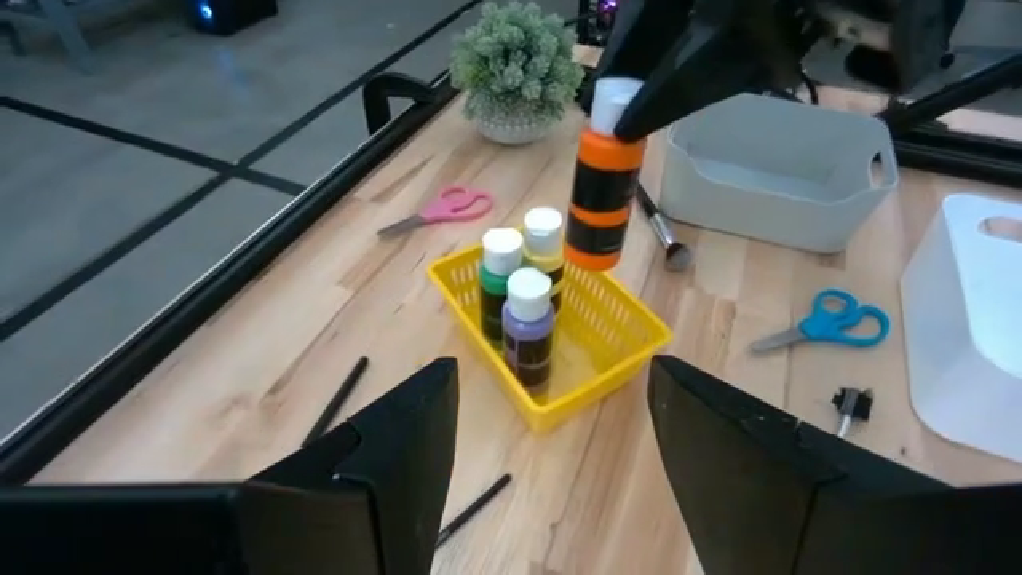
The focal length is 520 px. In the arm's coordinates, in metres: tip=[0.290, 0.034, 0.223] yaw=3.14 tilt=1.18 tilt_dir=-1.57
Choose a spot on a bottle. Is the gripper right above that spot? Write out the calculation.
Bottle: pixel (609, 165)
Where the gripper would land: below the image
Gap right in the image ~ 0.036 m
Gap up in the image ~ 0.158 m
Image right, in the arm's axes = (cos(yaw), sin(yaw)) = (cos(3.14), sin(3.14)) = (-1.000, 0.002)
Image up, in the arm's axes = (-sin(yaw), cos(yaw)) = (-0.002, -1.000)
Move = gap right * image right + gap up * image up = 0.036 * (-1.000, 0.002) + 0.158 * (-0.002, -1.000) = (-0.036, -0.158) m
New position = tip + move = (0.290, 0.034) + (-0.036, -0.158) = (0.254, -0.124) m
Distance to move = sqrt((-0.036)**2 + (-0.158)**2) = 0.162 m
Lined up (within 0.02 m)? 0.162 >= 0.02, so no
